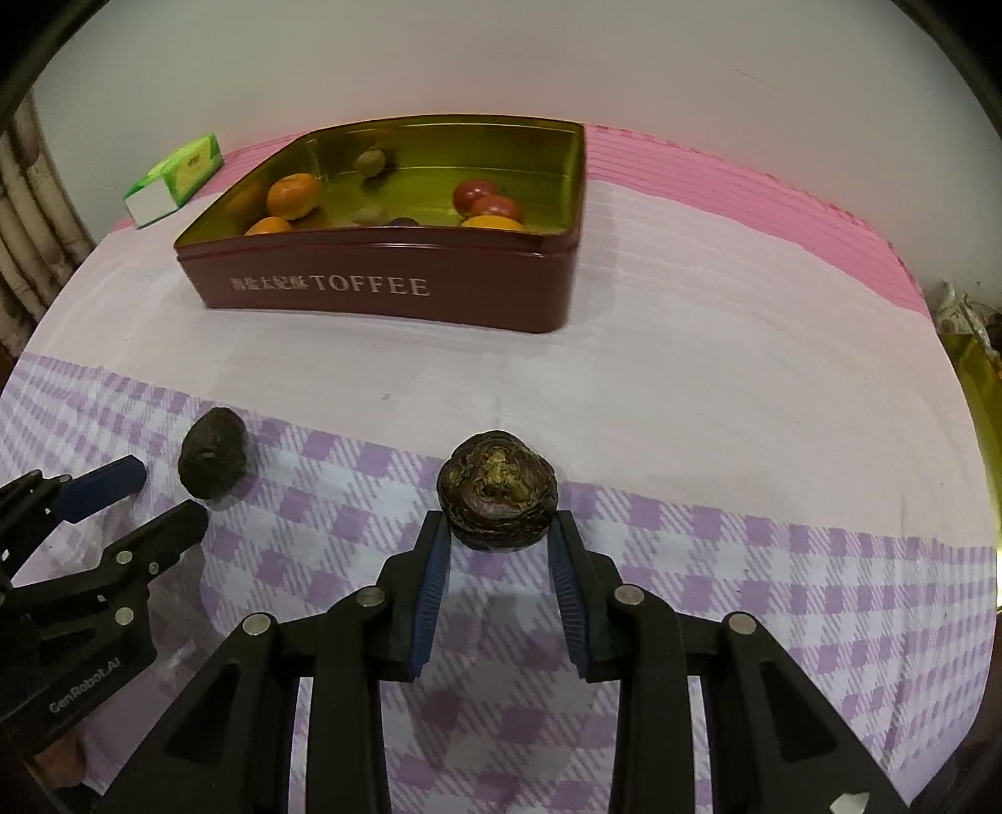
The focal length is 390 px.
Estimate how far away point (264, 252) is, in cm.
14.8
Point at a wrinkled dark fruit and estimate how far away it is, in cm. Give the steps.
Pixel: (498, 494)
Endpoints: (449, 458), (545, 533)
Size in pixels = √((545 − 449)² + (533 − 458)²) = 122 px
Real size ≈ 3.8 cm
Depth = focal length × real size / size in pixels = 390 × 3.8 / 122 = 12.1 cm
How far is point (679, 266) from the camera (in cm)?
20.2
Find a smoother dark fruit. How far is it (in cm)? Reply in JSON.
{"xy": [213, 459], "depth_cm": 11.5}
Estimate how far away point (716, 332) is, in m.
0.176
